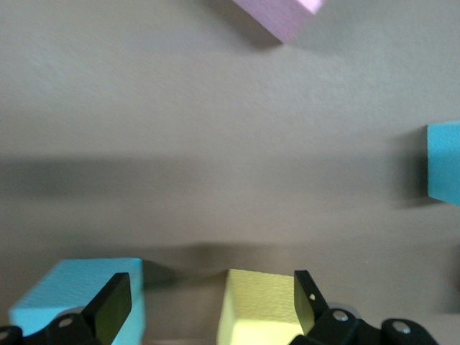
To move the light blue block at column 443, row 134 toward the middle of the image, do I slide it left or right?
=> left
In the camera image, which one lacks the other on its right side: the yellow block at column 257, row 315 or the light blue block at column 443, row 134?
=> the light blue block
